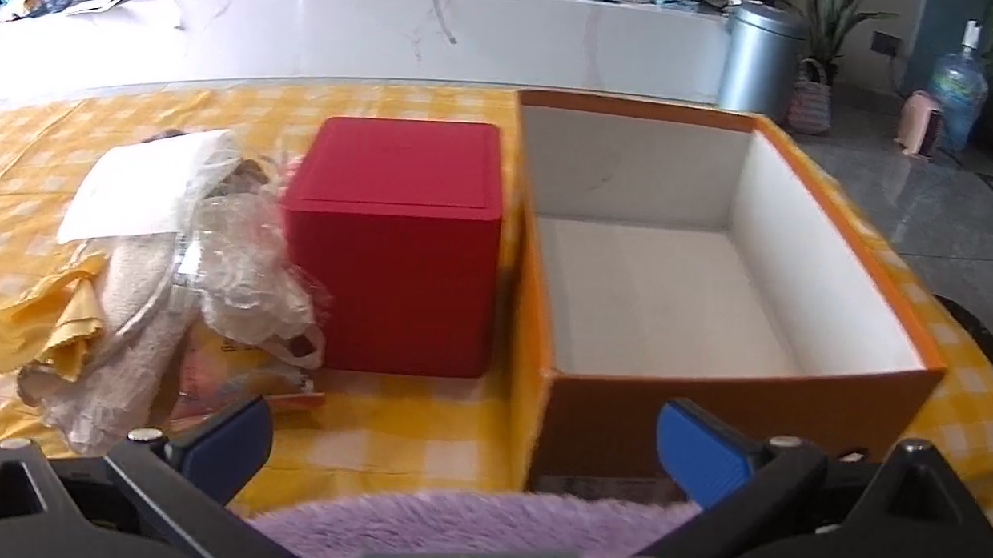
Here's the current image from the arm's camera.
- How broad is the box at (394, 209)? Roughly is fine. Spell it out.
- Four inches
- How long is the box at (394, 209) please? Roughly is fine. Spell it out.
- Six inches
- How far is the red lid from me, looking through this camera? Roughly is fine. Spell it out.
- Thirteen inches
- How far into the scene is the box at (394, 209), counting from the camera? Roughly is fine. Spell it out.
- Twelve inches
